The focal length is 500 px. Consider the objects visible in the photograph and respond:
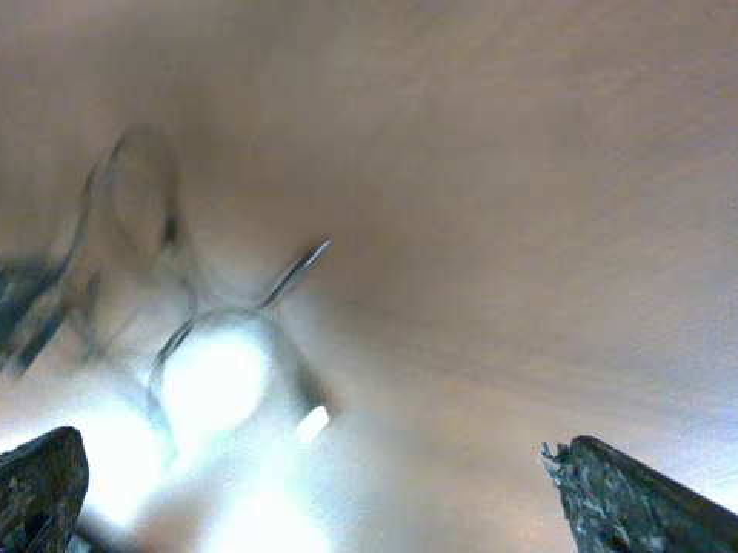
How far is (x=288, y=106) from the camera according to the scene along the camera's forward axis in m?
0.354

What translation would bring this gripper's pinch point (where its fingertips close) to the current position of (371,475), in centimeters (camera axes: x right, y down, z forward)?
(0.9, 11.4, 27.8)

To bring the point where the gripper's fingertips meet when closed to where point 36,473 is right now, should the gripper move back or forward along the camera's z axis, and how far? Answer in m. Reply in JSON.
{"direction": "back", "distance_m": 0.020}

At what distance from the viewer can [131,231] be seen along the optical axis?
1.521 ft

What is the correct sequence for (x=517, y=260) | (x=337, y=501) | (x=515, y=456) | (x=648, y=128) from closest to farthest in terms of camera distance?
(x=648, y=128) → (x=517, y=260) → (x=515, y=456) → (x=337, y=501)

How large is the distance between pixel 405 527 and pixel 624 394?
185mm

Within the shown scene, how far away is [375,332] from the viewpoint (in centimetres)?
35.0

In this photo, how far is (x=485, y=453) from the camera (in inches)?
12.80

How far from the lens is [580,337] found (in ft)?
0.938

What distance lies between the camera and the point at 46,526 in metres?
0.079

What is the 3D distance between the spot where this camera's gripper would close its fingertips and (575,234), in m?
0.226

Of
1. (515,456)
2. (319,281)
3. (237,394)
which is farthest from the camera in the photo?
(237,394)

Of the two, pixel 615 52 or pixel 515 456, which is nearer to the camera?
pixel 615 52

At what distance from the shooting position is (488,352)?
31.3 centimetres

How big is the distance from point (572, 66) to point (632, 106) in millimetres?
36

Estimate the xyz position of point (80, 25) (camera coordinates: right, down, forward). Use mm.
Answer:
(-274, -240, 451)

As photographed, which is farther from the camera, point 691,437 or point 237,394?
point 237,394

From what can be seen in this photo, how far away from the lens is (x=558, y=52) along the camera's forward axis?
0.878ft

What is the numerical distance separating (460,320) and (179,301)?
0.264m

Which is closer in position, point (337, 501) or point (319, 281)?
point (319, 281)

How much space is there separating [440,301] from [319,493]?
197 mm

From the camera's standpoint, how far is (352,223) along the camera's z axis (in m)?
0.344

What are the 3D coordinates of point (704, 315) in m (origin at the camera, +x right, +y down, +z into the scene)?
(0.164, 0.019, 0.257)

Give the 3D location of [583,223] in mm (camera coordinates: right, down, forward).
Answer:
(114, -28, 276)

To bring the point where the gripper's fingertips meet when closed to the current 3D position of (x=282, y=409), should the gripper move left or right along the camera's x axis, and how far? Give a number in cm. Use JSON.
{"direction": "left", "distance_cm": 6.4}

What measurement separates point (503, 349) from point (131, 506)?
0.474 meters

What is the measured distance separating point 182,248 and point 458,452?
28.3cm
